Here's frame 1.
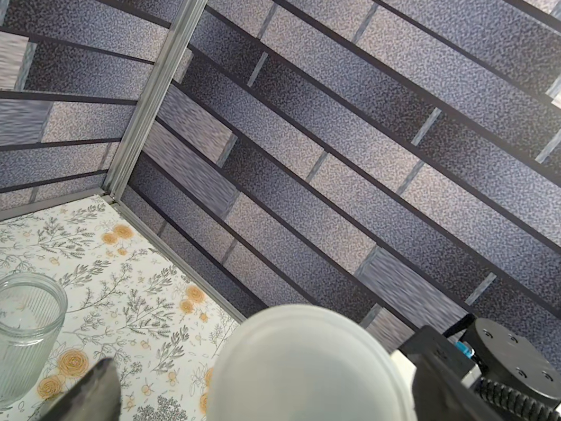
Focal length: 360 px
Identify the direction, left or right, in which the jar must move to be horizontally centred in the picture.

right

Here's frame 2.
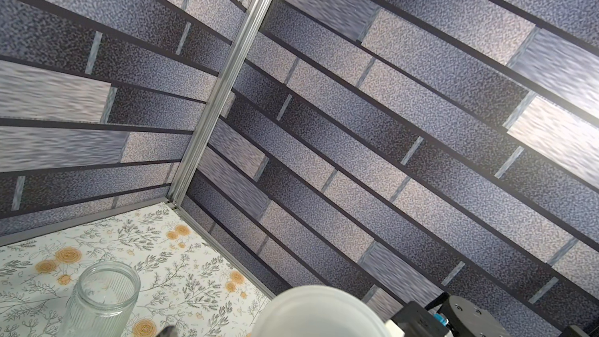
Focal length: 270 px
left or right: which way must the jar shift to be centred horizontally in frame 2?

right

